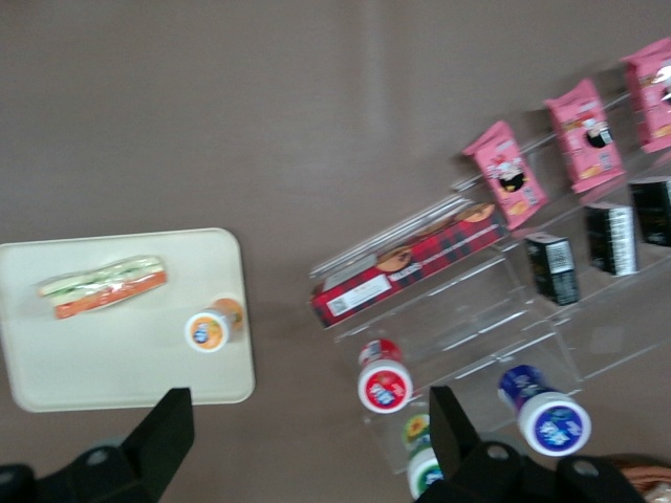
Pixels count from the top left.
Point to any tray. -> column 62, row 368
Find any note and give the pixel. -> Note not found.
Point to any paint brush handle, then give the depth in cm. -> No paint brush handle in this image.
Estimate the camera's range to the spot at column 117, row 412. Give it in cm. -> Approximately 62.8cm.
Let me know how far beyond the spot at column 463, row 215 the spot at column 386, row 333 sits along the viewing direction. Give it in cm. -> Approximately 11.6cm.
